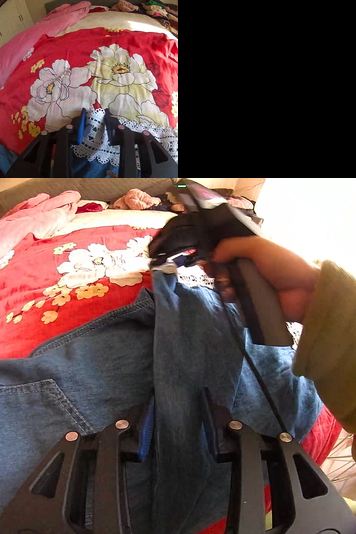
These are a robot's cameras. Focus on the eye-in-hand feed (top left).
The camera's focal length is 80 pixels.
**What depth would a depth sensor at the camera report for the spot at [99, 102]?**
12.7 cm

**What depth would a depth sensor at the camera report for the spot at [142, 25]?**
36.5 cm

**What depth would a depth sensor at the camera report for the spot at [77, 136]?**
6.6 cm

**What depth would a depth sensor at the camera report for the spot at [102, 133]?**
10.0 cm

**What depth would a depth sensor at the camera report for the spot at [99, 113]?**
11.3 cm

**What depth would a depth sensor at the camera report for the spot at [78, 110]?**
12.6 cm

**Tell me how far into the scene the spot at [72, 82] sits, measured from the camera.**
15.5 cm

**how far is the spot at [99, 113] from the spot at [102, 133] in real life**
2.9 cm

